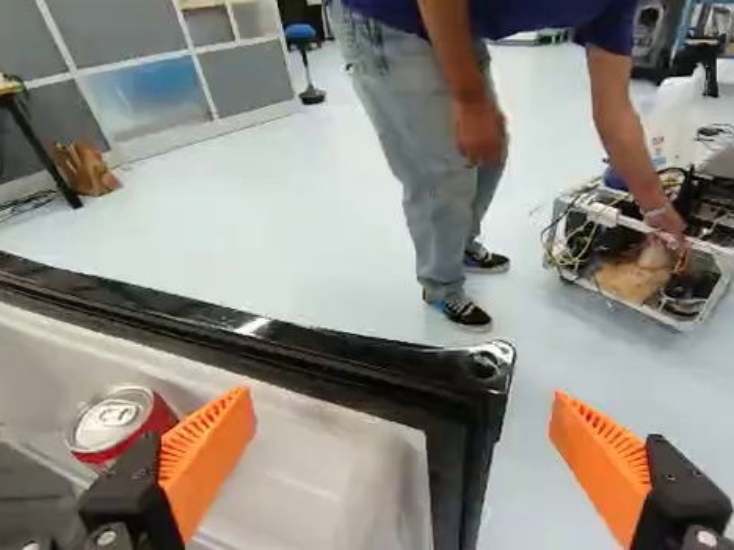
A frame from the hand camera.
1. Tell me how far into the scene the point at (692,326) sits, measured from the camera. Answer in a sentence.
The point at (692,326) sits about 1.02 m away.
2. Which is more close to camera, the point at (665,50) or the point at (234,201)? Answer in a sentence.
The point at (234,201) is closer.
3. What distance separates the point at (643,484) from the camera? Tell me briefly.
Somewhere near 0.10 m.
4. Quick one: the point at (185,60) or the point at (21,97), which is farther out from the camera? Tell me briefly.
Farther: the point at (185,60)
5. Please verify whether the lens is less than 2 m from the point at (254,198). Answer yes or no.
no
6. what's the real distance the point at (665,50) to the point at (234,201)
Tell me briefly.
approx 4.23 m
